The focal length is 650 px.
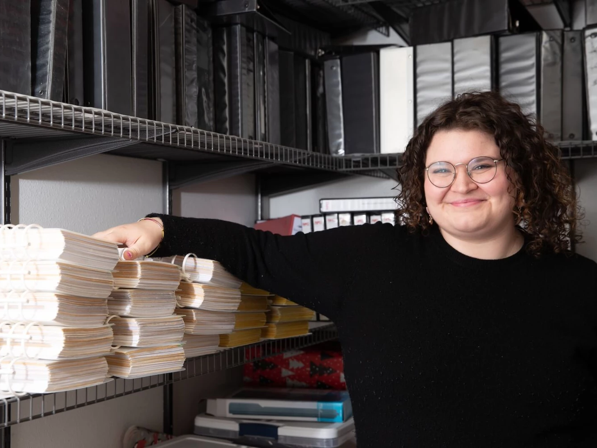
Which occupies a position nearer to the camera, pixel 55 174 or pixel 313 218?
pixel 55 174

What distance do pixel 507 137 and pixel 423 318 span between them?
1.20 ft

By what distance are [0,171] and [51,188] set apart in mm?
130

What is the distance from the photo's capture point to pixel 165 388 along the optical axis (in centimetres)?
165

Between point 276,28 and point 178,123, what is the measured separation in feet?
1.35

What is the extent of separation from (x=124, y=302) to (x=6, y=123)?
0.32 m

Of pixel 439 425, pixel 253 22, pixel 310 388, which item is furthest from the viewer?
pixel 310 388

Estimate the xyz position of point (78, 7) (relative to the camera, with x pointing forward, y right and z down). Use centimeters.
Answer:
(106, -36, -36)

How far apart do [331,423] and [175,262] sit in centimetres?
64

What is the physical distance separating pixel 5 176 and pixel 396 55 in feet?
3.50

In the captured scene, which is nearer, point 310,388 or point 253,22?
point 253,22

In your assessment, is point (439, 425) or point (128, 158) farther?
point (128, 158)

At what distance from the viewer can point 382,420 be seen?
1175 millimetres

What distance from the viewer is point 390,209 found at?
1.82 metres

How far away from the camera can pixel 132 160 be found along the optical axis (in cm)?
155

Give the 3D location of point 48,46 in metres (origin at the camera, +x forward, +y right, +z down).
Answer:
(0.98, -0.38, -0.27)

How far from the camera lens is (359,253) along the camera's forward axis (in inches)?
49.3

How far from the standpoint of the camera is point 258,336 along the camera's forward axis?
139cm

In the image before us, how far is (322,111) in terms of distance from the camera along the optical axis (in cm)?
188

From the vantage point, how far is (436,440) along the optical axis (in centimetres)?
113

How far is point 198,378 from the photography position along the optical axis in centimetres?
178

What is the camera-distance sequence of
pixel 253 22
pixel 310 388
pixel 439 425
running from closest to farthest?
1. pixel 439 425
2. pixel 253 22
3. pixel 310 388

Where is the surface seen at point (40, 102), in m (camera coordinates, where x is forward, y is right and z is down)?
(0.92, -0.37, -0.17)
